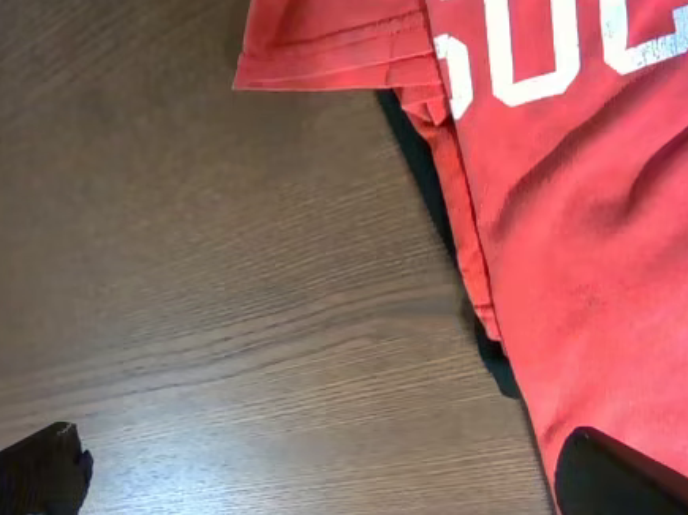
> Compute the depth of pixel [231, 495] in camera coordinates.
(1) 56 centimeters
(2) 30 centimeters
2
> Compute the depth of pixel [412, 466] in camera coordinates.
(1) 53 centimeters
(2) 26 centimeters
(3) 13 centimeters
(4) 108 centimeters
2
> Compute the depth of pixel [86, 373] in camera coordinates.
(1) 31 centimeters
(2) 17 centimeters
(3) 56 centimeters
1
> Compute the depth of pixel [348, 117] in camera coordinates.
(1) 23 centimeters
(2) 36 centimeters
1
